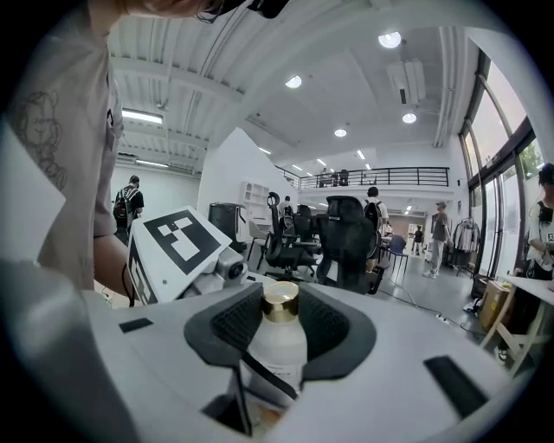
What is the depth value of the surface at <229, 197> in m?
About 3.43 m.
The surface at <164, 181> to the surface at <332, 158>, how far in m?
About 7.86 m.
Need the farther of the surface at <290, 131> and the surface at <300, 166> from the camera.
The surface at <300, 166>.
